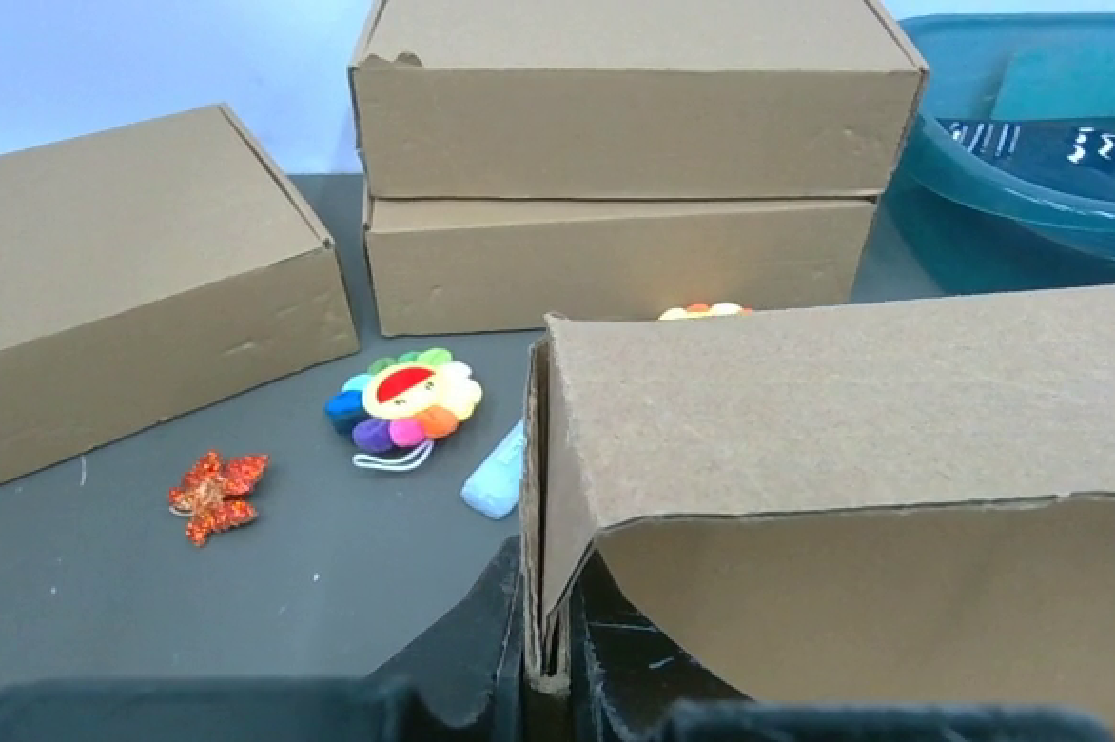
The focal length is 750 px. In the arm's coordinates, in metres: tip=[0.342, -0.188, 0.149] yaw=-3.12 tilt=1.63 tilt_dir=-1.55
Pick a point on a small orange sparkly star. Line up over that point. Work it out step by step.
Small orange sparkly star: pixel (217, 491)
Where the gripper would land: (549, 553)
Error right in the picture ~ -0.140 m
Error up in the picture ~ 0.119 m
Picture right, in the arm's axes = (cos(yaw), sin(yaw)) = (cos(-3.12), sin(-3.12)) = (-1.000, -0.022)
Picture up, in the arm's axes = (-sin(yaw), cos(yaw)) = (0.022, -1.000)
Move = error right * picture right + error up * picture up = -0.140 * (-1.000, -0.022) + 0.119 * (0.022, -1.000) = (0.143, -0.116) m
Target = tip + move = (0.342, -0.188) + (0.143, -0.116) = (0.485, -0.304) m
Length of the move = sqrt(0.143**2 + (-0.116)**2) = 0.184 m
Lined up already (within 0.02 m)? 0.184 >= 0.02, so no
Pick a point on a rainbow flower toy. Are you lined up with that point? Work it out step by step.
Rainbow flower toy: pixel (406, 398)
Where the gripper would land: (549, 553)
Error right in the picture ~ -0.063 m
Error up in the picture ~ 0.165 m
Picture right, in the arm's axes = (cos(yaw), sin(yaw)) = (cos(-3.12), sin(-3.12)) = (-1.000, -0.022)
Picture up, in the arm's axes = (-sin(yaw), cos(yaw)) = (0.022, -1.000)
Move = error right * picture right + error up * picture up = -0.063 * (-1.000, -0.022) + 0.165 * (0.022, -1.000) = (0.067, -0.164) m
Target = tip + move = (0.342, -0.188) + (0.067, -0.164) = (0.409, -0.352) m
Length of the move = sqrt(0.067**2 + (-0.164)**2) = 0.177 m
Lined up (within 0.02 m)? 0.177 >= 0.02, so no
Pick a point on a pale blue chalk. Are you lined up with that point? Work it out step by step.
Pale blue chalk: pixel (493, 478)
Where the gripper would land: (549, 553)
Error right in the picture ~ -0.021 m
Error up in the picture ~ 0.123 m
Picture right, in the arm's axes = (cos(yaw), sin(yaw)) = (cos(-3.12), sin(-3.12)) = (-1.000, -0.022)
Picture up, in the arm's axes = (-sin(yaw), cos(yaw)) = (0.022, -1.000)
Move = error right * picture right + error up * picture up = -0.021 * (-1.000, -0.022) + 0.123 * (0.022, -1.000) = (0.024, -0.123) m
Target = tip + move = (0.342, -0.188) + (0.024, -0.123) = (0.366, -0.311) m
Length of the move = sqrt(0.024**2 + (-0.123)**2) = 0.125 m
Lined up (within 0.02 m)? 0.125 >= 0.02, so no
